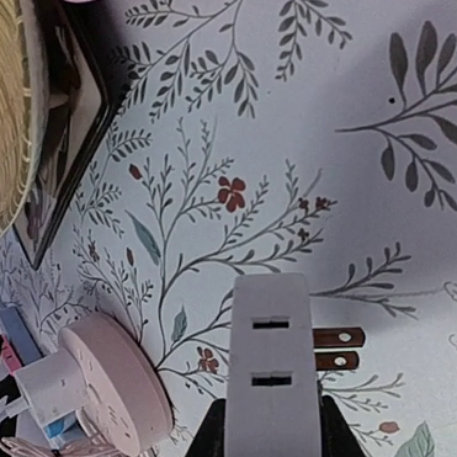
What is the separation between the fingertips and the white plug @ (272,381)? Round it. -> The gap is 3 centimetres.
